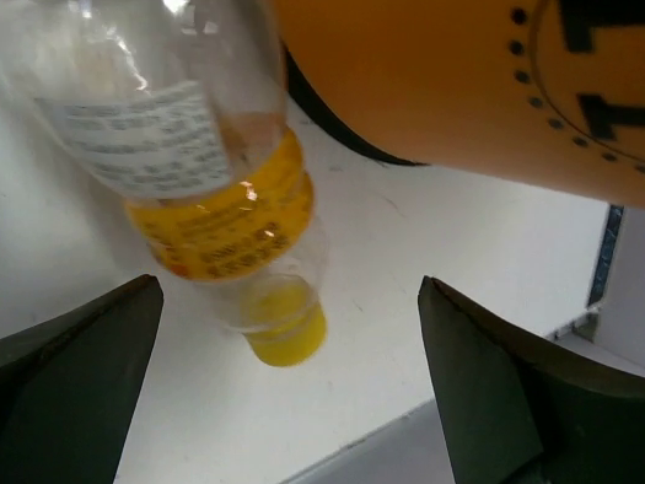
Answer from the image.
The range from the camera to the spot at pixel (156, 327) is 148 mm.
In camera coordinates, the spot at pixel (136, 380) has a depth of 131 mm.
Measured from the camera, the closer of the spot at pixel (240, 112) and the spot at pixel (219, 417) is the spot at pixel (240, 112).
The z-distance from the camera to the spot at pixel (589, 262) is 399 mm.
Looking at the spot at pixel (326, 462) and the spot at pixel (58, 313), what sits nearer the lens is the spot at pixel (58, 313).
